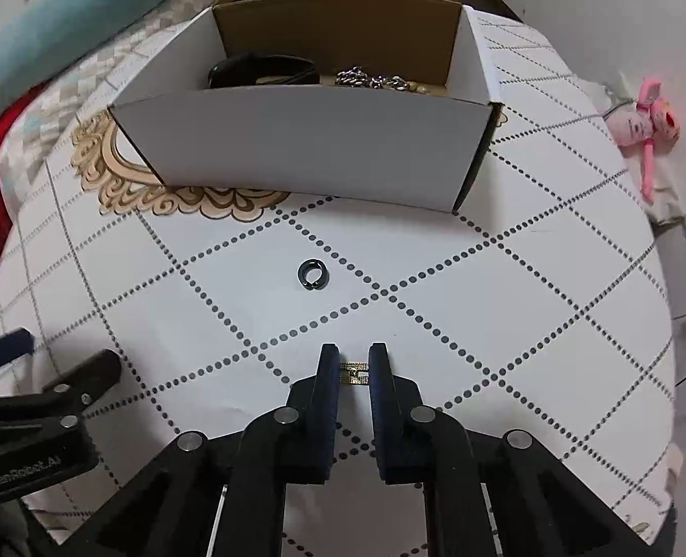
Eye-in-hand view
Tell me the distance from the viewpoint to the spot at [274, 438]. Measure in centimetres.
6.5 cm
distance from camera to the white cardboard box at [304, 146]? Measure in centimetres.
12.7 cm
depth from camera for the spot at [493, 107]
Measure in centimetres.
8.8 cm
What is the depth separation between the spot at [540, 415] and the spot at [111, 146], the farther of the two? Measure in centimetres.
8.5 cm
